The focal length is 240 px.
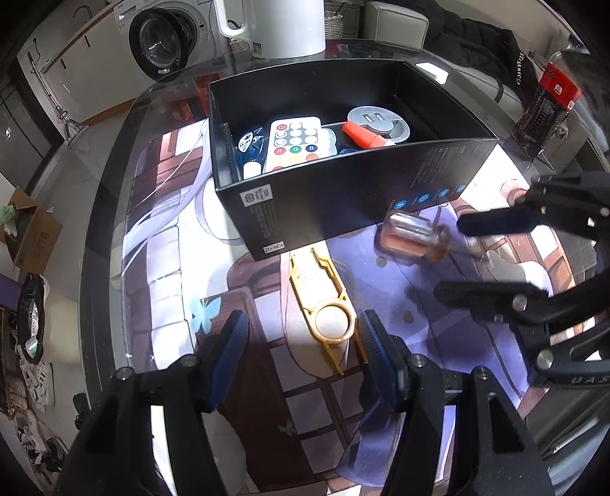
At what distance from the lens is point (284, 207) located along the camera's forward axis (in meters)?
0.108

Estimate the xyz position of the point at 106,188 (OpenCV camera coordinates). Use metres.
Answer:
(-0.243, -0.081, 0.204)

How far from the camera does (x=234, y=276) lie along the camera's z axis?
5.78 inches

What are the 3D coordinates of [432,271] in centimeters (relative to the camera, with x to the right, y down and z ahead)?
(8.9, 1.2, 14.3)

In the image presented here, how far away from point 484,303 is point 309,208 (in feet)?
0.320

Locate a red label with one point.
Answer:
(555, 81)

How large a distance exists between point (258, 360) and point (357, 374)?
0.192 feet

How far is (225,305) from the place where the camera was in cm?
13.9

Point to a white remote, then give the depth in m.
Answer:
(295, 143), 0.156 m

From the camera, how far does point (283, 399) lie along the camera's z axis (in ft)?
0.380

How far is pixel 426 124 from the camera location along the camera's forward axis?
0.534 feet

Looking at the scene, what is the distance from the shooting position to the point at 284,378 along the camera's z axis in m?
0.121

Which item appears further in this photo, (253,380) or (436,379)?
(253,380)

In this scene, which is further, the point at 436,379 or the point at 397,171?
the point at 397,171

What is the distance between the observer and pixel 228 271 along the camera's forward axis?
148mm

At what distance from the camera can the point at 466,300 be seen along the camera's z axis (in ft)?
0.303

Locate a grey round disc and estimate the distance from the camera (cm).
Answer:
(377, 120), 17.9 cm

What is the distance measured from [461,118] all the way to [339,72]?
0.341 feet

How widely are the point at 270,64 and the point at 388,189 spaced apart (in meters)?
0.347

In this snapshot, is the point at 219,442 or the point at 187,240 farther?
the point at 187,240

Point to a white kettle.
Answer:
(275, 27)

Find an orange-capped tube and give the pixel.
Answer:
(363,136)

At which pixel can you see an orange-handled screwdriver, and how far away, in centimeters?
(415, 238), 13.2 centimeters
